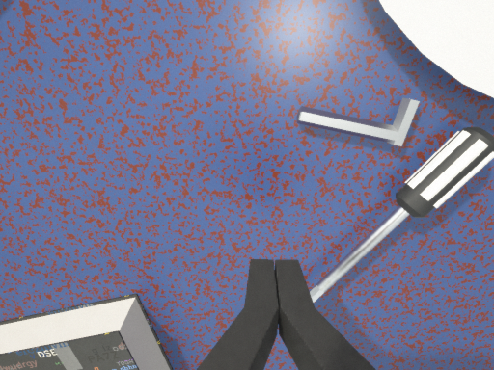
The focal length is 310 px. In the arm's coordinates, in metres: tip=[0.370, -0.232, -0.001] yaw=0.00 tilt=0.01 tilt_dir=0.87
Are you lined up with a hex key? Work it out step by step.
Hex key: pixel (362, 124)
Where the gripper would land: (268, 227)
Gap right in the image: about 0.041 m
Gap up in the image: about 0.058 m
Image right, in the arm's axes = (cos(yaw), sin(yaw)) = (cos(0.00), sin(0.00)) = (1.000, 0.000)
Image up, in the arm's axes = (-sin(yaw), cos(yaw)) = (0.000, 1.000)
Move = gap right * image right + gap up * image up = 0.041 * (1.000, 0.000) + 0.058 * (0.000, 1.000) = (0.041, 0.058) m
New position = tip + move = (0.370, -0.232) + (0.041, 0.058) = (0.411, -0.174) m
Distance to move = sqrt(0.041^2 + 0.058^2) = 0.071 m
Lined up (within 0.02 m)? 0.071 >= 0.02, so no
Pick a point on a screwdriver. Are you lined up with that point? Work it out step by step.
Screwdriver: pixel (423, 193)
Where the gripper would land: (268, 227)
Gap right in the image: about 0.070 m
Gap up in the image: about 0.028 m
Image right, in the arm's axes = (cos(yaw), sin(yaw)) = (cos(0.00), sin(0.00)) = (1.000, 0.000)
Image up, in the arm's axes = (-sin(yaw), cos(yaw)) = (0.000, 1.000)
Move = gap right * image right + gap up * image up = 0.070 * (1.000, 0.000) + 0.028 * (0.000, 1.000) = (0.070, 0.028) m
New position = tip + move = (0.370, -0.232) + (0.070, 0.028) = (0.440, -0.204) m
Distance to move = sqrt(0.070^2 + 0.028^2) = 0.075 m
Lined up (within 0.02 m)? 0.075 >= 0.02, so no
